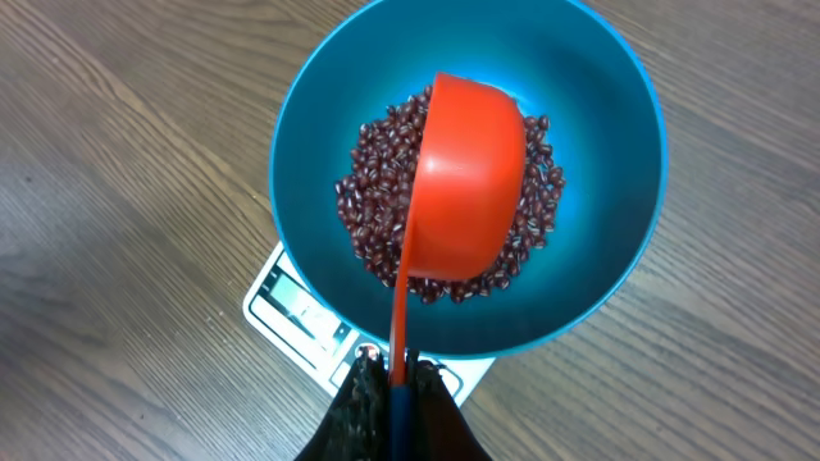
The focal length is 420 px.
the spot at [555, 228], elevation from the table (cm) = 4.3
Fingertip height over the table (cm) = 17.7
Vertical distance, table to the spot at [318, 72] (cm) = 9.6
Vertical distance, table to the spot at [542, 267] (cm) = 4.7
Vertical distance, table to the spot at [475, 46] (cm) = 6.5
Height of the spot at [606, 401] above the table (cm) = 0.0
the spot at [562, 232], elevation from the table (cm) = 4.5
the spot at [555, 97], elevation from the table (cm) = 5.4
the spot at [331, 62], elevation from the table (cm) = 9.4
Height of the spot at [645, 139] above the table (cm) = 9.6
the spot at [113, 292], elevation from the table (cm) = 0.0
